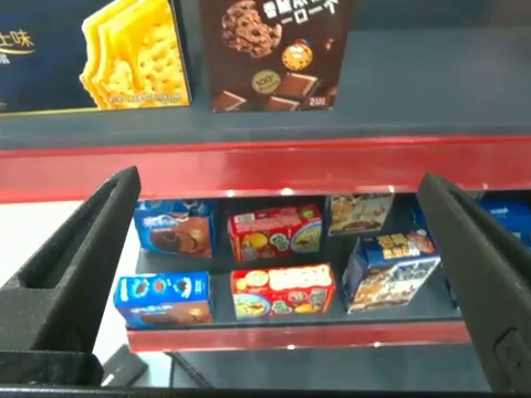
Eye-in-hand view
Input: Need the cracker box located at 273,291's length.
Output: 0.146 m
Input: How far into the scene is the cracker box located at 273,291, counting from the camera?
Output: 0.522 m
